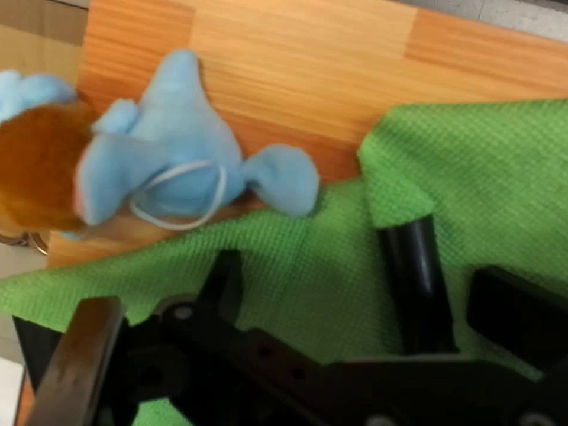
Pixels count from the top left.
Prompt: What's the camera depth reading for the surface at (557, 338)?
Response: Approximately 93 mm.

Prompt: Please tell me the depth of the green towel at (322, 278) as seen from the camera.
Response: Approximately 154 mm.

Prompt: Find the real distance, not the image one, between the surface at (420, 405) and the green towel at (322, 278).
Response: Approximately 73 mm.

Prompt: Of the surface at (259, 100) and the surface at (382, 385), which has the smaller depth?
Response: The surface at (382, 385).

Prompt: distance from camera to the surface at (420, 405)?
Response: Approximately 83 mm.

